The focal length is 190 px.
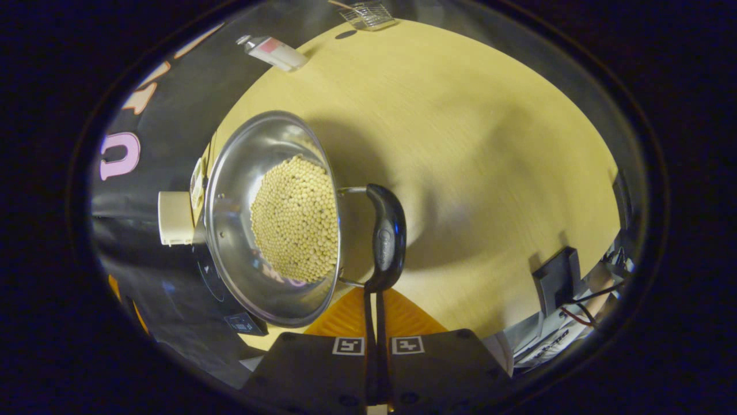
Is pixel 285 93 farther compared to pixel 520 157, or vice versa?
pixel 285 93

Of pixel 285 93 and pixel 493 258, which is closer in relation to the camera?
pixel 493 258

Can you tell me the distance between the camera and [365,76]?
0.634 ft

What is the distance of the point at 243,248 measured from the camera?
249 mm

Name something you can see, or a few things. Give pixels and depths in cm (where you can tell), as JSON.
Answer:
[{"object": "black block", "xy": [555, 276]}, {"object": "steel pot", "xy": [241, 191], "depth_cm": 24.2}, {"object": "yellow table", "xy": [460, 143], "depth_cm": 15.1}]

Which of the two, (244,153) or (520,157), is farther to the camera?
(244,153)

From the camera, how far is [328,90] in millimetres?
217

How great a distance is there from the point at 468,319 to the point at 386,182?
187mm

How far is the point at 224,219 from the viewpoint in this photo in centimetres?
22.8

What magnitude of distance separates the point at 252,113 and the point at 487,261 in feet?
1.696

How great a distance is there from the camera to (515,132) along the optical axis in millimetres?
125

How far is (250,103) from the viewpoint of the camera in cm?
31.7

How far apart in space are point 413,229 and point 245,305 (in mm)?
252

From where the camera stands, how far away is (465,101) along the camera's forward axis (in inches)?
5.70

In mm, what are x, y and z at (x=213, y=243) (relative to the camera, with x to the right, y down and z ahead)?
(-242, 55, 209)

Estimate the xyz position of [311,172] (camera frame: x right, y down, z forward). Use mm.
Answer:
(-70, -55, 215)

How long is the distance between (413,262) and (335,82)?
0.973ft

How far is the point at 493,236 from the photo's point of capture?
0.139 m
